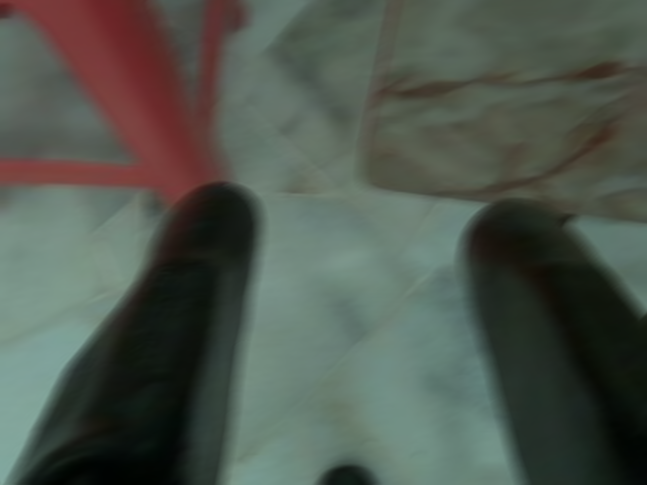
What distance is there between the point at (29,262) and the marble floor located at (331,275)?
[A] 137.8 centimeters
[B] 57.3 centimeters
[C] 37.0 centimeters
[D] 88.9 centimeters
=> C
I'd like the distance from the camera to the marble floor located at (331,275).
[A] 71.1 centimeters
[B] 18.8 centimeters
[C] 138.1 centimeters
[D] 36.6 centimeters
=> A
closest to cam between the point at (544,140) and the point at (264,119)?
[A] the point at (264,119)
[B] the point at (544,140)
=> B
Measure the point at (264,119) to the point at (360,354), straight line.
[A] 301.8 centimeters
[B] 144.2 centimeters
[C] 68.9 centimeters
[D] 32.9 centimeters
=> D
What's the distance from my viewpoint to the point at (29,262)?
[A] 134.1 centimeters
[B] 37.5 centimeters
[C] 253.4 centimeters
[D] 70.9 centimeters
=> D
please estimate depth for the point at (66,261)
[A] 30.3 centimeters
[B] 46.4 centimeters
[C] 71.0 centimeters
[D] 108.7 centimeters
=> C
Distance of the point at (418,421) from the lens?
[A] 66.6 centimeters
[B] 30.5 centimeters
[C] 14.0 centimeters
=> A
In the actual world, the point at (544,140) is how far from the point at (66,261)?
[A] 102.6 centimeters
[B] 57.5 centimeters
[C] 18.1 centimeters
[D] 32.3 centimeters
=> B
